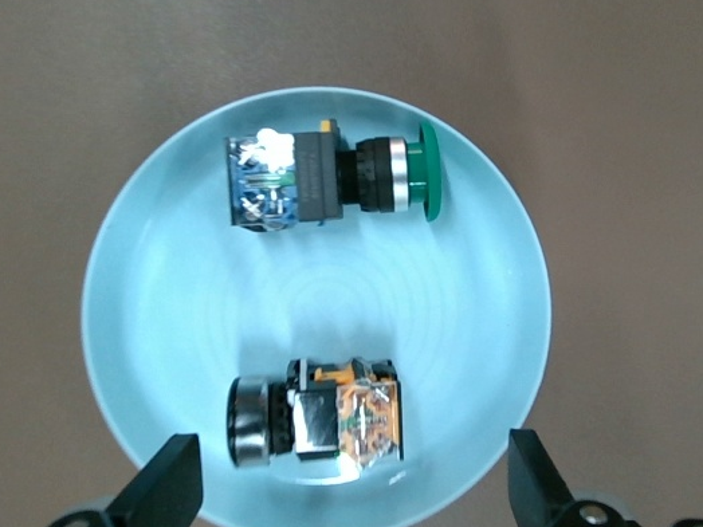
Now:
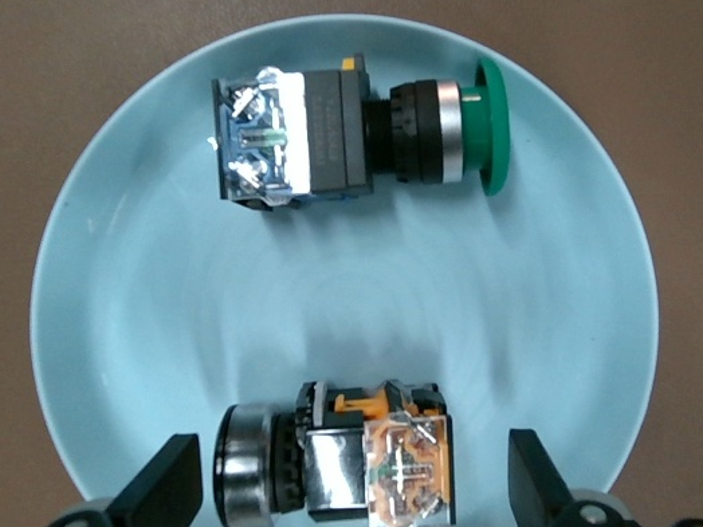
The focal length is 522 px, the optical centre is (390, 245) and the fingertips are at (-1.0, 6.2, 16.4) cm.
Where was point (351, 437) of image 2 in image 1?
[328, 397]
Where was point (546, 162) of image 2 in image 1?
[473, 194]
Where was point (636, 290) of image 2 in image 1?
[537, 289]
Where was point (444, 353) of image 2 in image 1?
[397, 336]
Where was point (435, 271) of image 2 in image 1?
[389, 275]
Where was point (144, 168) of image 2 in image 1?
[166, 198]
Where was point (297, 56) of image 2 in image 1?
[286, 113]
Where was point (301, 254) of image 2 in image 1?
[287, 263]
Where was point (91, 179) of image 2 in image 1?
[128, 207]
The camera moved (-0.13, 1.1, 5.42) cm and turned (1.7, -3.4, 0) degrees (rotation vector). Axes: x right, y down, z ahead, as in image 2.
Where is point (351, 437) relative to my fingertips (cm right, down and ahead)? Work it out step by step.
Match in image 1: (328, 397)
Lens distortion: small
Without the rotation = (328, 397) rotated by (-1.7, 3.4, 0) degrees = (359, 413)
Parallax in y = 413 − 437 = -24 px
Pixels from centre = 413 − 245 = 168 px
Depth = (focal length × move down − pixels from centre × move ahead) / parallax = (522 × 1.1 − 168 × 5.42) / (-24) = (574.2 − 910.56) / (-24) = -336.36 / (-24) = 14.0 cm
Right of the camera = (x − centre x) × depth / focal length = (351 − 390) × 14.0 / 522 = -1.0 cm
Down from the camera = (y − centre y) × depth / focal length = (437 − 245) × 14.0 / 522 = 5.1 cm
Offset = (right, down, depth) − fingertips = (-1.0, 5.1, 14.0) − (-1.0, 6.2, 16.4) = (0.0, -1.1, -2.4) cm
Between the fingers? maybe
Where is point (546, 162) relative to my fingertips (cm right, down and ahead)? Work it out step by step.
Match in image 1: (473, 194)
Lens distortion: small
Without the rotation = (473, 194) rotated by (-1.7, 3.4, 0) degrees = (505, 209)
Parallax in y = 209 − 162 = 47 px
Pixels from centre = 209 − 245 = -36 px
Depth = (focal length × move down − pixels from centre × move ahead) / parallax = (522 × 1.1 − (-36) × 5.42) / 47 = (574.2 − (-195.12)) / 47 = 769.32 / 47 = 16.4 cm
Right of the camera = (x − centre x) × depth / focal length = (546 − 390) × 16.4 / 522 = 4.9 cm
Down from the camera = (y − centre y) × depth / focal length = (162 − 245) × 16.4 / 522 = -2.6 cm
Offset = (right, down, depth) − fingertips = (4.9, -2.6, 16.4) − (-1.0, 6.2, 16.4) = (5.9, -8.8, 0.0) cm
Between the fingers? no
